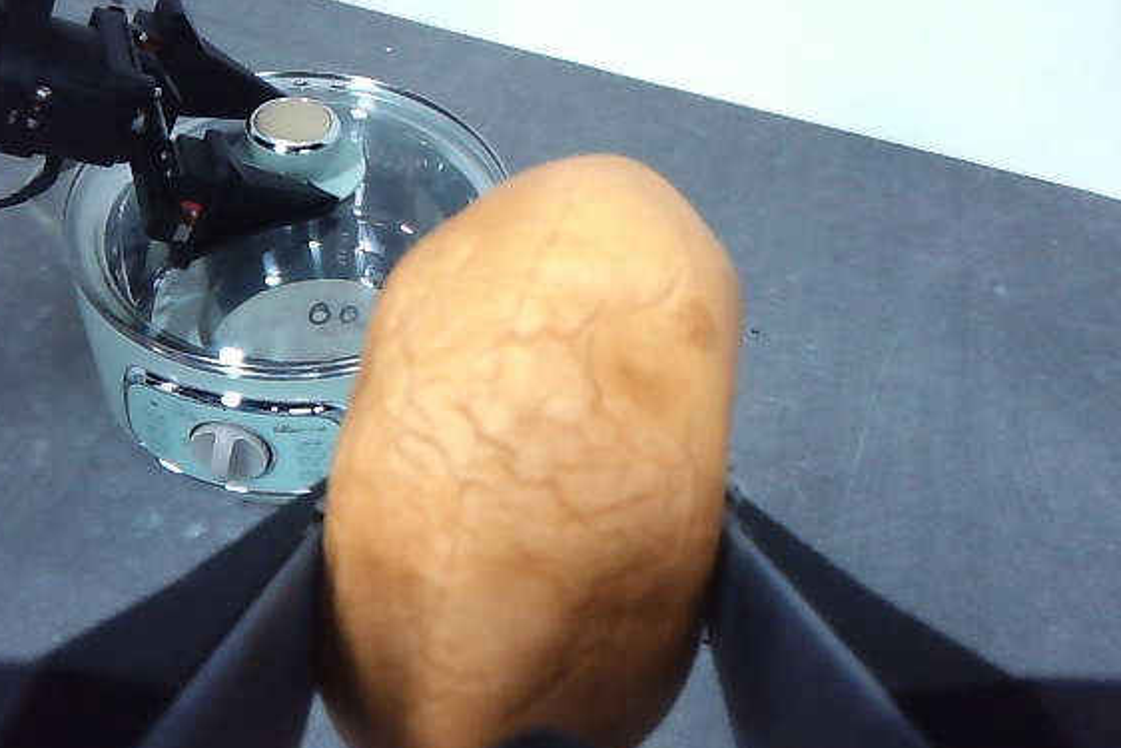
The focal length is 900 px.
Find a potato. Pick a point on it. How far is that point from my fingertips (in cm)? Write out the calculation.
Where the fingertips would meet: pixel (538, 543), depth ~ 12.3 cm
Potato: pixel (535, 473), depth ~ 9.4 cm
Ahead = object depth - fingertip depth = 9.4 - 12.3 = -2.9 cm
Right of the fingertips ~ -0.1 cm
Down from the fingertips ~ -1.4 cm
Distance = sqrt(ahead**2 + right**2 + down**2) = sqrt((-2.9)**2 + (-0.1)**2 + (-1.4)**2) = 3.2 cm
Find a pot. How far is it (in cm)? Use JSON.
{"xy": [258, 393], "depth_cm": 42.1}
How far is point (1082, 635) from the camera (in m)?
0.525
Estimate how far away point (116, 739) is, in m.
0.068
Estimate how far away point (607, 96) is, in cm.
83.1
